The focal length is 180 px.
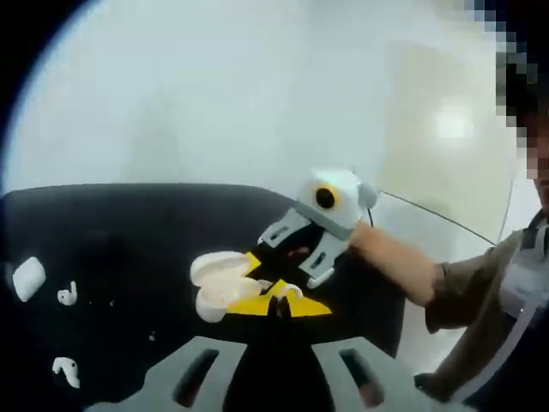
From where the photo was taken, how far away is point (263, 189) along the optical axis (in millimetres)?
886

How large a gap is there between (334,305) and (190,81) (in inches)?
28.05

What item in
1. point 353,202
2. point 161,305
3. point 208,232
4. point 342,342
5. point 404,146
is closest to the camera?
point 342,342

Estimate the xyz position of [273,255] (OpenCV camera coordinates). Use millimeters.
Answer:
(-7, 46, 190)

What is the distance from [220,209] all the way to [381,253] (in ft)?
1.169

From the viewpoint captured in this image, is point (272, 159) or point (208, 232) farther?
point (272, 159)

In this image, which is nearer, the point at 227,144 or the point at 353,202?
the point at 353,202

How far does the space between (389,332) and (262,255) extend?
181 millimetres

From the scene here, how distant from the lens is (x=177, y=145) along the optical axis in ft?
1.695

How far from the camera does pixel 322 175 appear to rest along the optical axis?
7.06 inches

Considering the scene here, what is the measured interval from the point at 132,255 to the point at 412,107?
2.852 ft

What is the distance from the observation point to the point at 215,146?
632 millimetres

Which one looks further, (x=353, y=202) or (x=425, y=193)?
(x=425, y=193)

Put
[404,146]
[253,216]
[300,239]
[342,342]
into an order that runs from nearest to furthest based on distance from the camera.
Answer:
[342,342] → [300,239] → [253,216] → [404,146]

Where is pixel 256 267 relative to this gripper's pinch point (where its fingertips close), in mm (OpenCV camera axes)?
(-21, 5, 49)

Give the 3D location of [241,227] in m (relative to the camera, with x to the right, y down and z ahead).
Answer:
(-0.075, 0.032, 0.352)

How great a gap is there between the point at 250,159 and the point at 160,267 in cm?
67.9

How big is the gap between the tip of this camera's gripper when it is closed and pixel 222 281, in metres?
0.044

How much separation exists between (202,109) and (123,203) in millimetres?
430

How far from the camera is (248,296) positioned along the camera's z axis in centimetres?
13.2

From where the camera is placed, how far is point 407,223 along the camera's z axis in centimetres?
52.9

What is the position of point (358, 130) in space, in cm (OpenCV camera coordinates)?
(30.7, -32.0, 61.4)

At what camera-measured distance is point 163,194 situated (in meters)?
0.415

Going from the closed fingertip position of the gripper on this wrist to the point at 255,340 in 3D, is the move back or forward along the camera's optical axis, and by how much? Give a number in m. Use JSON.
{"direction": "back", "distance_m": 0.062}

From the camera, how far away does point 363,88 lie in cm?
56.8

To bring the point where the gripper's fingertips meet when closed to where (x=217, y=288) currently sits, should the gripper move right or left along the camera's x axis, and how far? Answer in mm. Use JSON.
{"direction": "left", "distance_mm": 44}

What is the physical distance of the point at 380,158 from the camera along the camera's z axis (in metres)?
0.576
